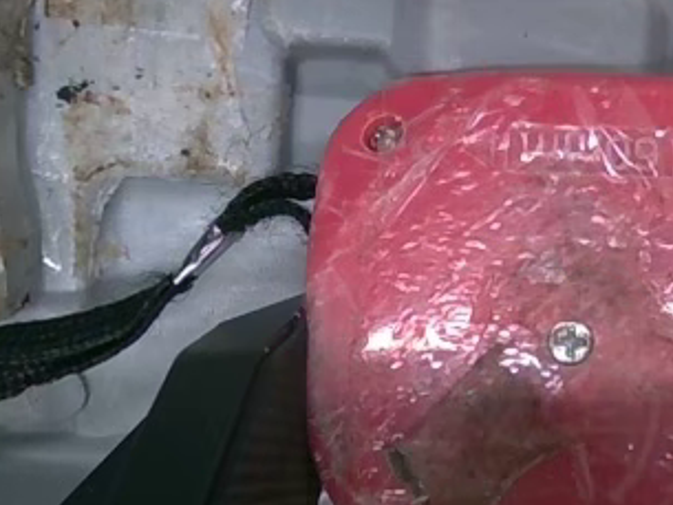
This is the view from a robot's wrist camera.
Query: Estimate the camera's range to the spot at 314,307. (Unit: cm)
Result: 9.1cm
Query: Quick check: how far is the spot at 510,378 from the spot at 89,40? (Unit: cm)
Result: 7.6cm
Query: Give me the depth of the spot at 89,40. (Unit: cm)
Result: 12.4cm
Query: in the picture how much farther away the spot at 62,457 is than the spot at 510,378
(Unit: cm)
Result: 4.6cm
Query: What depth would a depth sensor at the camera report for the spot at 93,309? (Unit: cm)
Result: 12.1cm
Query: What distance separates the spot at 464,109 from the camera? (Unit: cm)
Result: 8.9cm
